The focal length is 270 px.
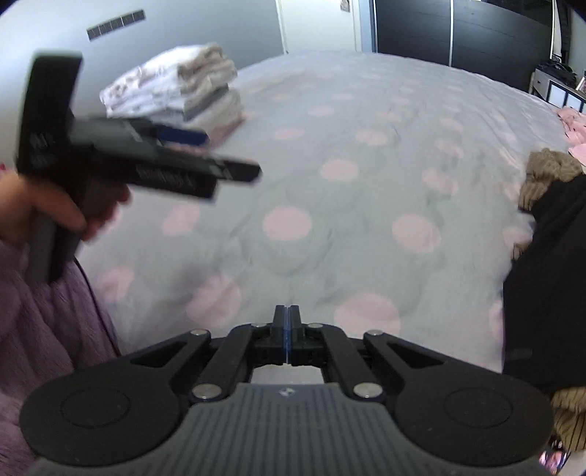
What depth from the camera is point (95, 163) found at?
132 mm

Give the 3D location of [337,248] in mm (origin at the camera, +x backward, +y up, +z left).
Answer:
(-350, -3, -62)

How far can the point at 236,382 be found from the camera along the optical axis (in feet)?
0.205

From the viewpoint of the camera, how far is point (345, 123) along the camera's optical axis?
0.583m

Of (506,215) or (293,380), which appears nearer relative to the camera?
(293,380)

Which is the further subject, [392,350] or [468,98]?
[468,98]

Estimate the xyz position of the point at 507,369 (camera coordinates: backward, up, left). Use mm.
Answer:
(-198, -131, -232)

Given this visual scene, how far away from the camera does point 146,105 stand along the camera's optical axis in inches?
17.80

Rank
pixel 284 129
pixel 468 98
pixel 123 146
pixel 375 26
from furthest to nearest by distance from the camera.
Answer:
pixel 375 26 → pixel 468 98 → pixel 284 129 → pixel 123 146

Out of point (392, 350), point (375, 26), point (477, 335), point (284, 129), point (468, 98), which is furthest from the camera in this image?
point (375, 26)

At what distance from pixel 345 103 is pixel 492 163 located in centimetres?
42.3

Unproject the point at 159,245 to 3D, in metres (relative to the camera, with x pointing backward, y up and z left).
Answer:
(-0.396, 0.002, 0.202)

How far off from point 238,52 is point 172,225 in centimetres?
221.7

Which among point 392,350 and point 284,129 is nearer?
point 392,350

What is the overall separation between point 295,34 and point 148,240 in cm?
272.0

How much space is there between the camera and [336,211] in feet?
1.292

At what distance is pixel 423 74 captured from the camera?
91.4cm

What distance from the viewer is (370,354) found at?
3.23 inches

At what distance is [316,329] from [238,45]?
2.532m

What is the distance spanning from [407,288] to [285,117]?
527mm

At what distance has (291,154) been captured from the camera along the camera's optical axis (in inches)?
20.14

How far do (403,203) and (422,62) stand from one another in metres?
1.282

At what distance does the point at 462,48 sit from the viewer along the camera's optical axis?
1443 mm
